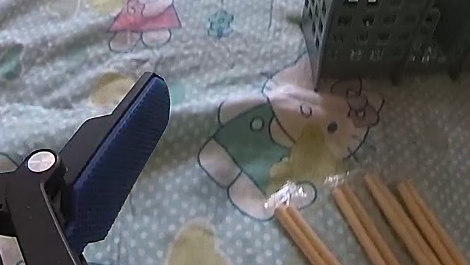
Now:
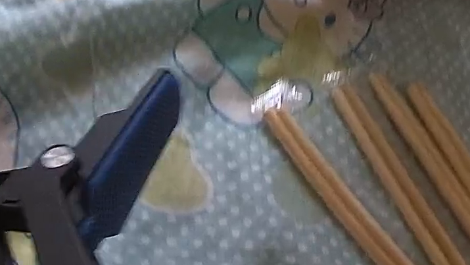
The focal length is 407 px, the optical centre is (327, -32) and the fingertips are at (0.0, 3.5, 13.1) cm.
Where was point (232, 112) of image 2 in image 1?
[248, 208]
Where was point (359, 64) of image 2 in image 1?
[356, 167]
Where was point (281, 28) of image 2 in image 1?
[290, 136]
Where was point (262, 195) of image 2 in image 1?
out of view
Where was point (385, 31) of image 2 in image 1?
[380, 135]
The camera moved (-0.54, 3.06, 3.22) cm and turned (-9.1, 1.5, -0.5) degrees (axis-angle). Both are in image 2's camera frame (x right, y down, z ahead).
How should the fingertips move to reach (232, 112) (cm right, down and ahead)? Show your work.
Match in image 1: (248, 208)
Lens distortion: too large to triangulate
Depth ≈ 16.4 cm
Right of the camera ≈ -4.1 cm
Down from the camera ≈ 6.2 cm
Offset = (right, down, depth) - fingertips = (-4.1, 6.2, 16.4) - (0.0, 3.5, 13.1) = (-4.1, 2.7, 3.3) cm
Would closing now pinch that exact spot? no
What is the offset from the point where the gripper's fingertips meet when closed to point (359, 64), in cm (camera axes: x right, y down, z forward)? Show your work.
Match in image 1: (356, 167)
Lens distortion: too large to triangulate
Depth ≈ 19.5 cm
Right of the camera = (x - centre x) × depth / focal length = (359 - 327) × 19.5 / 407 = 1.5 cm
Down from the camera = (y - centre y) × depth / focal length = (64 - (-32)) × 19.5 / 407 = 4.6 cm
Offset = (right, down, depth) - fingertips = (1.5, 4.6, 19.5) - (0.0, 3.5, 13.1) = (1.5, 1.1, 6.4) cm
Would closing now pinch that exact spot? no
